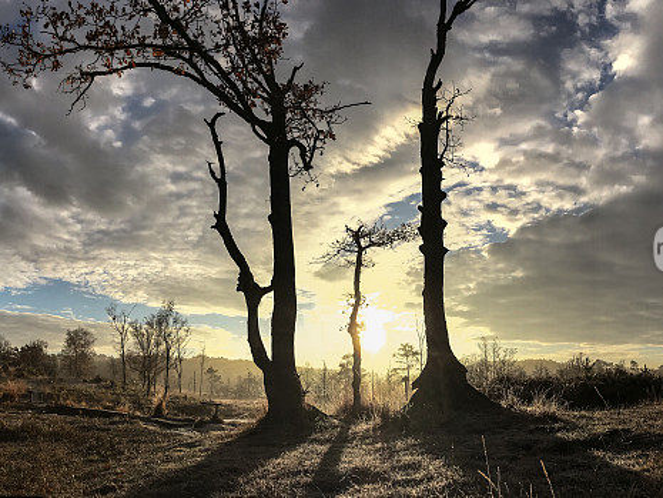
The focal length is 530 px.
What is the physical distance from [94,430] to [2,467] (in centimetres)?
458

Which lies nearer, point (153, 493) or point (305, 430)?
point (153, 493)

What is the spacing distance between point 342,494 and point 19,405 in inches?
573

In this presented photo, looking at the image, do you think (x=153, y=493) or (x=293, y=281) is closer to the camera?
(x=153, y=493)

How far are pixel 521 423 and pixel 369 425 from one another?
3267mm

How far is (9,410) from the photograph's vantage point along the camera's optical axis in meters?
14.9

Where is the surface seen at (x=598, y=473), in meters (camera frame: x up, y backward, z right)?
(-1.97, -4.43, 2.35)

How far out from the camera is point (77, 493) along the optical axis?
18.4ft

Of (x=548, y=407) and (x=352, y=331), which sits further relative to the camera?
(x=352, y=331)

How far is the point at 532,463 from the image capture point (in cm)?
512

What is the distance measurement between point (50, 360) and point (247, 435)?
5791 cm

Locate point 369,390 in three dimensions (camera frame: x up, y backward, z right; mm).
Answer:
(-4588, -17287, 1319)

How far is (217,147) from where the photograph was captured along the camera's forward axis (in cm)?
1256

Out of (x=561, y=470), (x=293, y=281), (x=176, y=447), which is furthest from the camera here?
(x=293, y=281)

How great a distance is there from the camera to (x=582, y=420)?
721 centimetres

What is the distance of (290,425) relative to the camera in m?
10.7

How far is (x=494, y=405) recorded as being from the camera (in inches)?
367

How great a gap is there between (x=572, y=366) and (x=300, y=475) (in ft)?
42.7

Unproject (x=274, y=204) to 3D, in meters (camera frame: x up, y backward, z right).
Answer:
(0.95, -11.79, -1.17)

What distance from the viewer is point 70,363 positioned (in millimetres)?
65182

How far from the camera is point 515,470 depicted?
496cm

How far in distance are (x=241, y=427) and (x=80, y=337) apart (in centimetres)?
5979

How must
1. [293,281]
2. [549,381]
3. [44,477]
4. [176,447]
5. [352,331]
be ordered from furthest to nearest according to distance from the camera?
[352,331] → [549,381] → [293,281] → [176,447] → [44,477]
